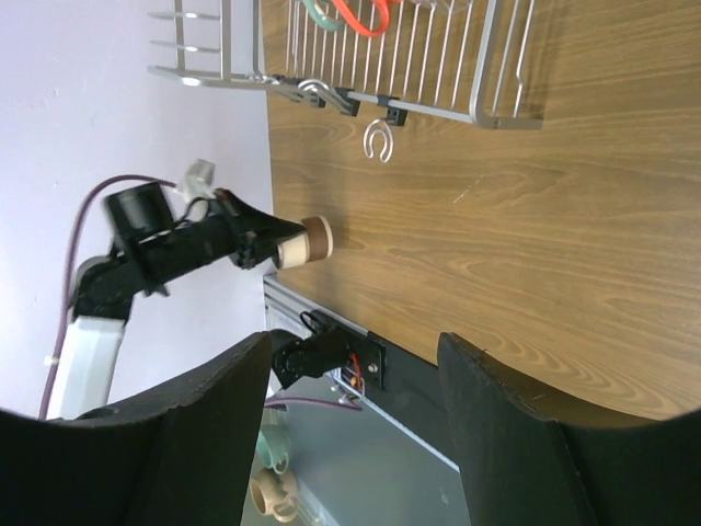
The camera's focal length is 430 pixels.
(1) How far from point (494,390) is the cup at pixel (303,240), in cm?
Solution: Somewhere around 56.1 cm.
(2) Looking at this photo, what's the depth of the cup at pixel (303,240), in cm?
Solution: Roughly 64.2 cm from the viewpoint.
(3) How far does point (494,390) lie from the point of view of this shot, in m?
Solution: Somewhere near 0.095 m.
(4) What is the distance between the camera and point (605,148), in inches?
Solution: That's 13.7 in.
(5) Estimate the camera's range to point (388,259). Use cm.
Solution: Looks like 59.8 cm.
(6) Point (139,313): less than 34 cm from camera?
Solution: No.
